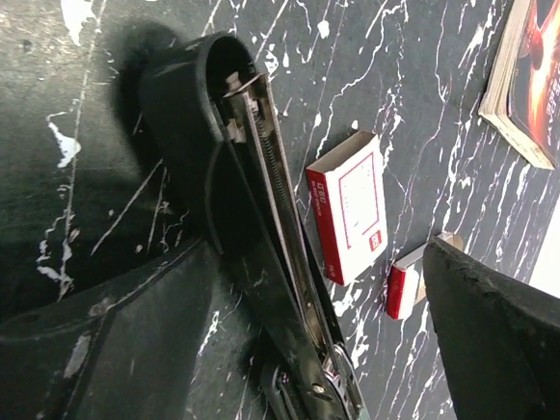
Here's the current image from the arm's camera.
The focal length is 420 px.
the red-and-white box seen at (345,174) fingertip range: 0.044 meters.
